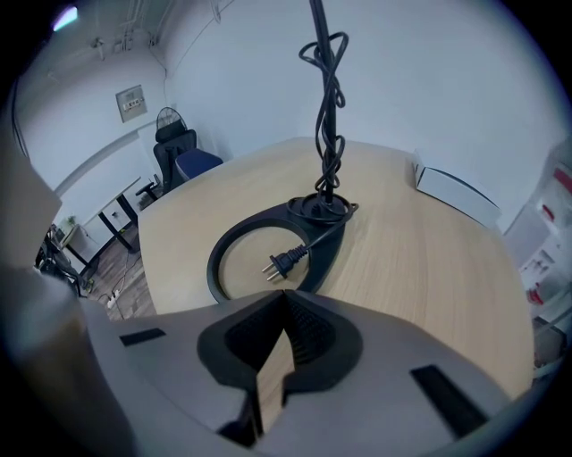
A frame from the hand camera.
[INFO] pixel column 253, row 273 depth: 155 mm.
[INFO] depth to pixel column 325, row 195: 189 mm.
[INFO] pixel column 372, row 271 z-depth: 140 mm.
